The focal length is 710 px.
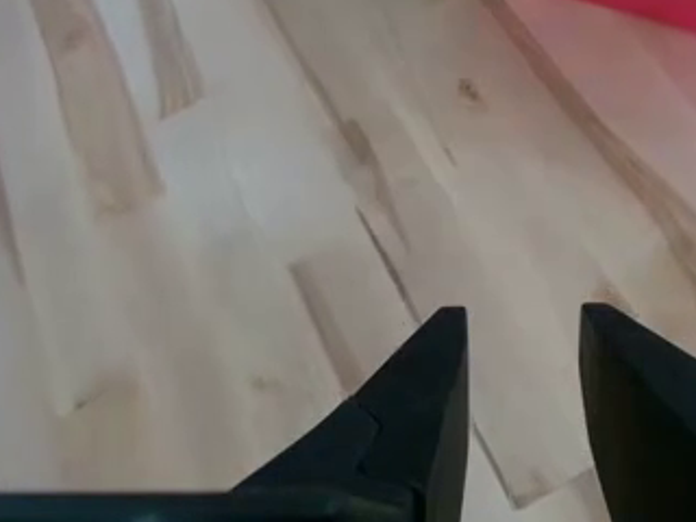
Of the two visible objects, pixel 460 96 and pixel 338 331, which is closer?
pixel 338 331

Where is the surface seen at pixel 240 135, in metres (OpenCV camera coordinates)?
(-0.058, -0.071, 0.412)

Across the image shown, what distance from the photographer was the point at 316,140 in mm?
395

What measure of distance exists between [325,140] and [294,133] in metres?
0.019

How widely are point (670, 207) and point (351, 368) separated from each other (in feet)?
0.551

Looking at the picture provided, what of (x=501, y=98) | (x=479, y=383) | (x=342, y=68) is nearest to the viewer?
(x=479, y=383)

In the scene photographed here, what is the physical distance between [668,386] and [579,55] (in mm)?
330

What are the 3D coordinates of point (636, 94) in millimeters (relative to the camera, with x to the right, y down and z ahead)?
(149, -86, 345)

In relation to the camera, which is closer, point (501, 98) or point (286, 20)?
point (501, 98)

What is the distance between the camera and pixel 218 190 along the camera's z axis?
0.401 metres

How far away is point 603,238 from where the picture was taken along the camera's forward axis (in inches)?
12.64

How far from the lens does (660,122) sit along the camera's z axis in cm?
33.5

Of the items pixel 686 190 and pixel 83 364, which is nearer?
pixel 686 190

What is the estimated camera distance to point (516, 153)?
1.159 ft

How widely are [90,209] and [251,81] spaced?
4.50 inches

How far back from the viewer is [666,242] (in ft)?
1.018

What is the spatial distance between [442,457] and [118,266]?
1.157ft

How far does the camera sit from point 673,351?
0.083 metres

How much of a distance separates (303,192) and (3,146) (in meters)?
0.201

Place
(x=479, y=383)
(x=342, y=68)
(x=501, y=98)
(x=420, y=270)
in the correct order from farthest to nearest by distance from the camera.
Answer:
(x=342, y=68), (x=501, y=98), (x=420, y=270), (x=479, y=383)

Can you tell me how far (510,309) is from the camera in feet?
1.057

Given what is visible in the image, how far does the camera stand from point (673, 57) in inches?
13.64

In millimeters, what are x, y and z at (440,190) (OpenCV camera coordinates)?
(48, -36, 359)
